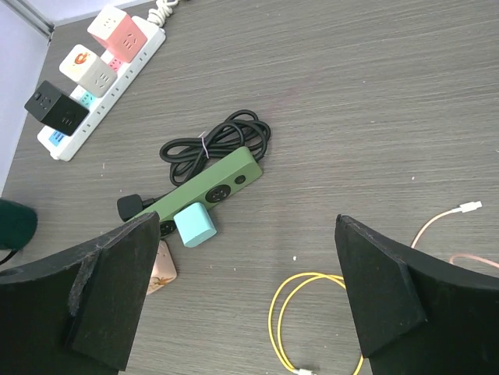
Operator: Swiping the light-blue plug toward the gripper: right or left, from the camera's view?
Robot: Right.
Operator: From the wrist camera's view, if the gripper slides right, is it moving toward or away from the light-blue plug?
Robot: Away from.
